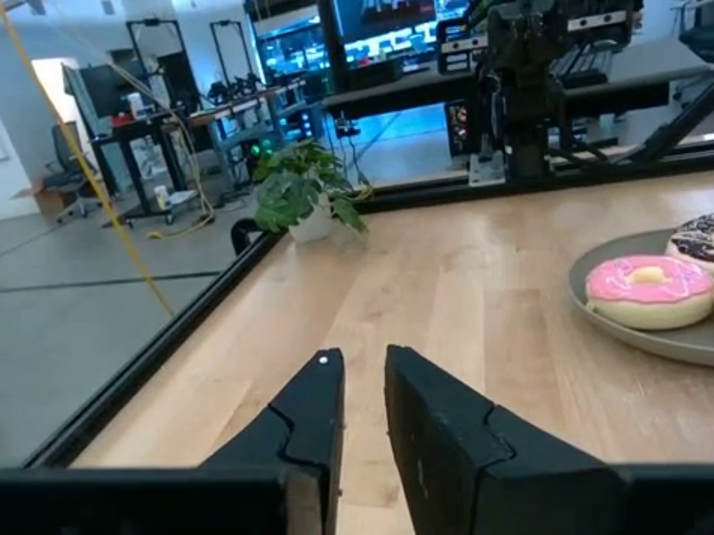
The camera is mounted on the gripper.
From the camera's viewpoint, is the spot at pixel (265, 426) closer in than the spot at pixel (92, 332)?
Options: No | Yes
Yes
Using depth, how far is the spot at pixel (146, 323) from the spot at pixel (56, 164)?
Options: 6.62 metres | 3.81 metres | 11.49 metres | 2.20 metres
3.81 metres
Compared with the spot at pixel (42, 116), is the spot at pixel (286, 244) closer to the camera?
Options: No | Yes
Yes
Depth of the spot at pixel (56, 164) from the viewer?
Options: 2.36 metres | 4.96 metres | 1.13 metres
4.96 metres
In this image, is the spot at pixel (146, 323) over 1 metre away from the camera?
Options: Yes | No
Yes
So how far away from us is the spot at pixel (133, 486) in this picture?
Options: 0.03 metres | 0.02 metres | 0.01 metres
0.03 metres
